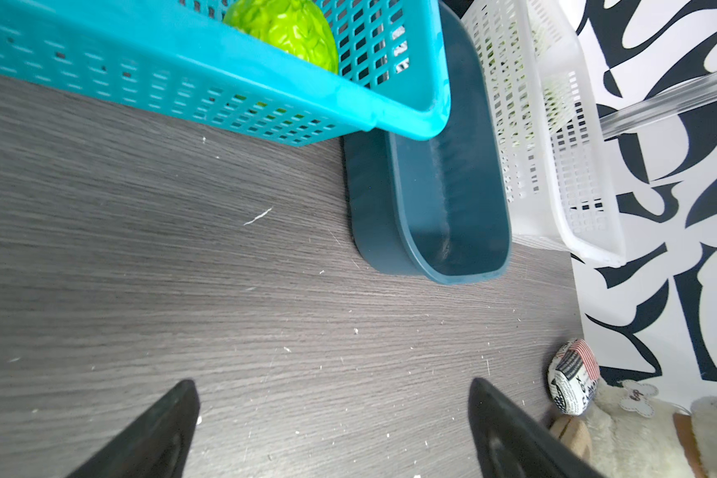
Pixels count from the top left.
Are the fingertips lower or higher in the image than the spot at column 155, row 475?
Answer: Higher
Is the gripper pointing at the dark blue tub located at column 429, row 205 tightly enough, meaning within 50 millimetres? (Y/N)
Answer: N
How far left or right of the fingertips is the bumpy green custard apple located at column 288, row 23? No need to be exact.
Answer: Left by 2 centimetres
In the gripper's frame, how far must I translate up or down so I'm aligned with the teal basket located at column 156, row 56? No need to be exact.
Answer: Up by 10 centimetres
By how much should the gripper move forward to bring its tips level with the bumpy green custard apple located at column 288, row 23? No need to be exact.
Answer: 11 centimetres
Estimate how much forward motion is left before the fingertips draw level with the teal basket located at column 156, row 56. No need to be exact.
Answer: 2 centimetres
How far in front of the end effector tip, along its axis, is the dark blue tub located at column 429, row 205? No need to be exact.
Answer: 22 centimetres
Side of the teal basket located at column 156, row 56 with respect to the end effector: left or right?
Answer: Left
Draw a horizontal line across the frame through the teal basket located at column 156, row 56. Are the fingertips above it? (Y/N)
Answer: N
